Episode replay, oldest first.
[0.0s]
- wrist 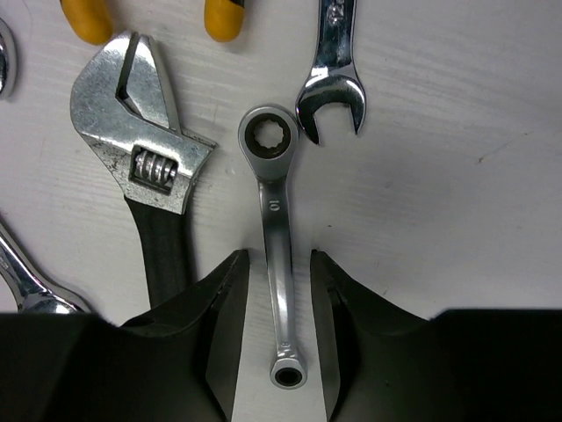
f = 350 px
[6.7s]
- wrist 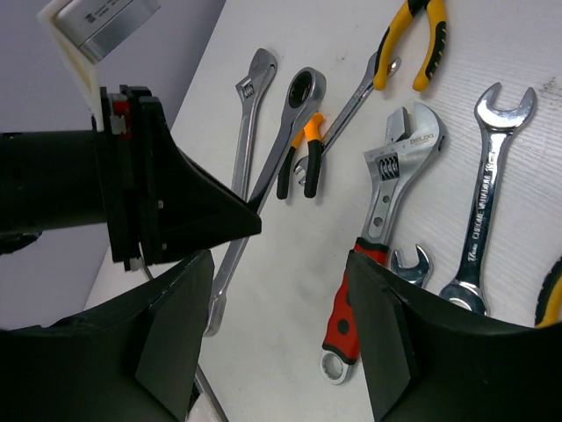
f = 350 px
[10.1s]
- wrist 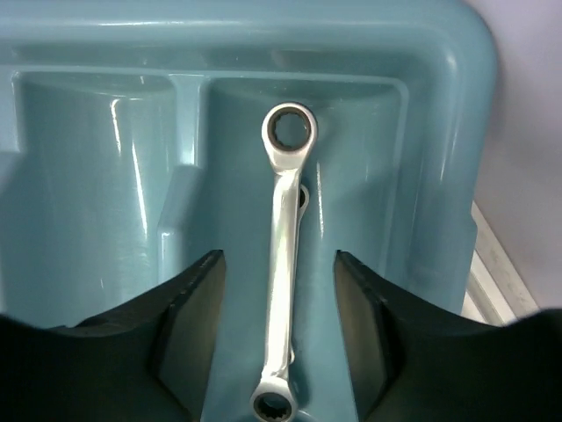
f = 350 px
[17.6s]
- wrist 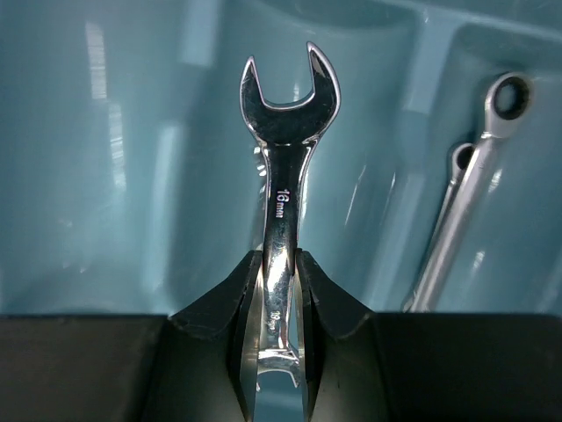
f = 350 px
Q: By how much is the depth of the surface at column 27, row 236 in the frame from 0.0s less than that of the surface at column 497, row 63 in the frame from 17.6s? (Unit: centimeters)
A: 5.9 cm
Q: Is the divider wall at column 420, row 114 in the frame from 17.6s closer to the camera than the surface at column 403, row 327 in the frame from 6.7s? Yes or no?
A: no
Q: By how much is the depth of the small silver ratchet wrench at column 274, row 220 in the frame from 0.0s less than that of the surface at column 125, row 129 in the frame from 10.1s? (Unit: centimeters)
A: 10.7 cm
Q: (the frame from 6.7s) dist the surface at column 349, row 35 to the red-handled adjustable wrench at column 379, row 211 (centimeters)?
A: 19.5 cm
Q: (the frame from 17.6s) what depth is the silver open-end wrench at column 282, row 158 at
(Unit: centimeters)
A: 12.1 cm
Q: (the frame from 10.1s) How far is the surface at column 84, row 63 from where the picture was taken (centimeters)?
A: 18.9 cm
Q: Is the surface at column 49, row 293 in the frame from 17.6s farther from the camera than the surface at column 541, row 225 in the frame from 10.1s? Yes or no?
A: yes
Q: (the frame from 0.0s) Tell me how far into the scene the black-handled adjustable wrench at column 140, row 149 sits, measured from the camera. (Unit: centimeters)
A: 12.2 cm
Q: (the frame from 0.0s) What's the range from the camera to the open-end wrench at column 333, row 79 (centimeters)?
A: 11.8 cm
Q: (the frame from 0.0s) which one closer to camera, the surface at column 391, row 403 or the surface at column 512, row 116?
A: the surface at column 391, row 403
